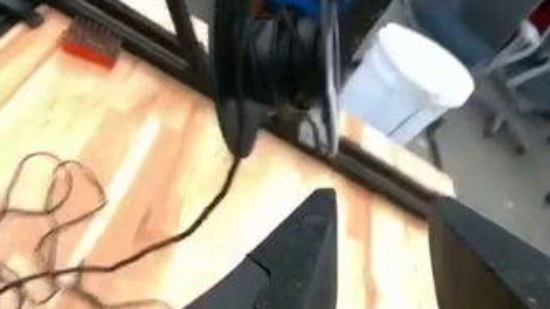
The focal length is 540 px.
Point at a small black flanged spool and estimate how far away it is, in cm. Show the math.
Position in the image: (270, 52)
Edges: (212, 59), (324, 47)
Apparent size = √((324 - 212)² + (59 - 47)²) = 113 px
Actual size ≈ 3.6 cm
Distance from the camera = focal length × actual size / apparent size = 540 × 3.6 / 113 = 17.2 cm
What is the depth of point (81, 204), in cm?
52.8
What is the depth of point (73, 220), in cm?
50.9
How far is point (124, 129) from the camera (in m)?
0.630
